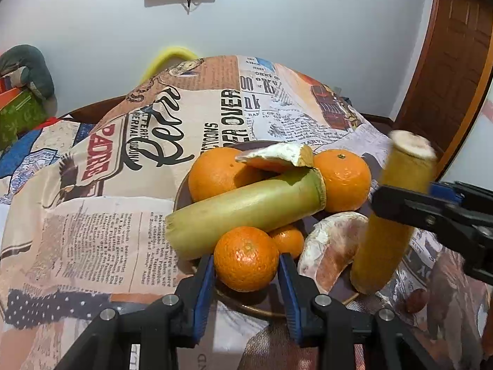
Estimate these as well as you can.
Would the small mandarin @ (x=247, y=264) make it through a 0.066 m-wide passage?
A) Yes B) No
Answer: A
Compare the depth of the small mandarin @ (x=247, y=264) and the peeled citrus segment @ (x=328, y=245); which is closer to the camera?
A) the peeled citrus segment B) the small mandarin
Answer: B
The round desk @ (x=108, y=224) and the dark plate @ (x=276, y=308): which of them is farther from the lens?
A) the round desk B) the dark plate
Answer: A
